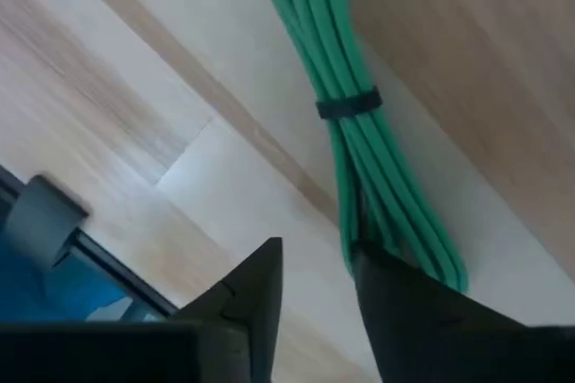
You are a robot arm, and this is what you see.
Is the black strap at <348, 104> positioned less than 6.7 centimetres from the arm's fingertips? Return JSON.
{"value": true}
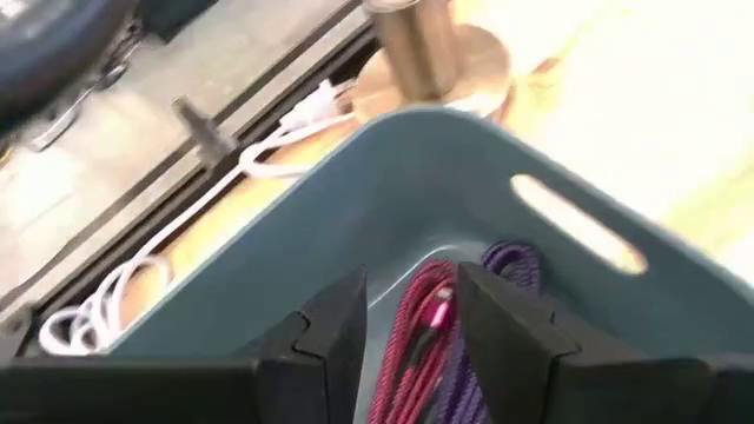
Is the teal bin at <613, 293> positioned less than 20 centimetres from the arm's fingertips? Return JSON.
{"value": true}
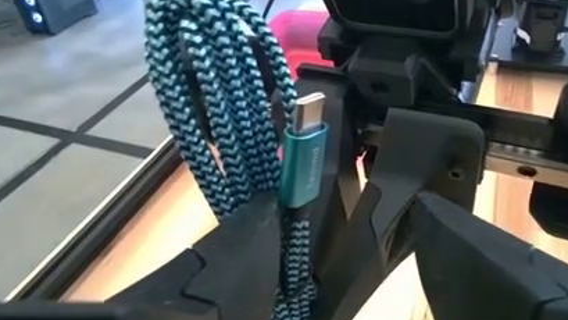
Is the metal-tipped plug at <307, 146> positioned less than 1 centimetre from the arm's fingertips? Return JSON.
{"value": false}
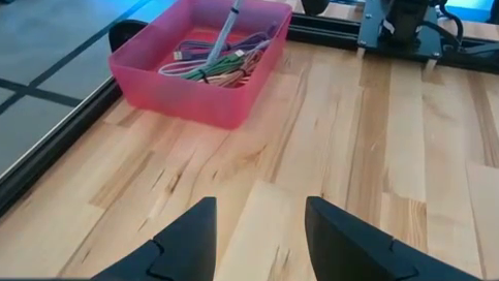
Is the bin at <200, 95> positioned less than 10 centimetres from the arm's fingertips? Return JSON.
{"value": false}
